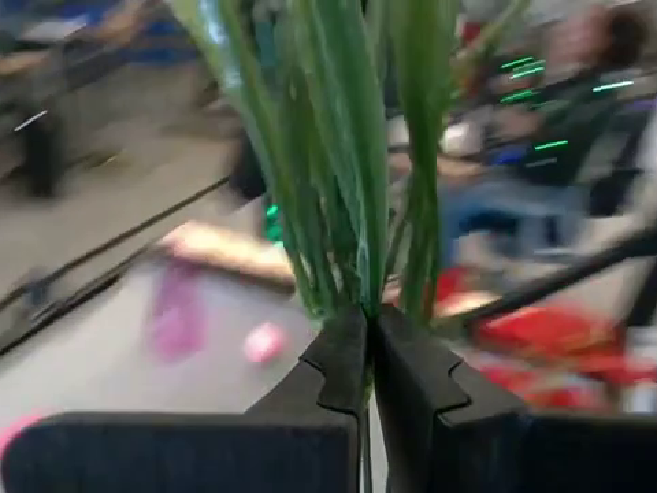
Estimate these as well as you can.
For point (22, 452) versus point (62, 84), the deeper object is point (62, 84).
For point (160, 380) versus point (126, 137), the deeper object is point (126, 137).
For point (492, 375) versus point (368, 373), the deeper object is point (492, 375).
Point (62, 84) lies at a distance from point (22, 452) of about 4.935 metres.
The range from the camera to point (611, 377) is 0.560 metres.
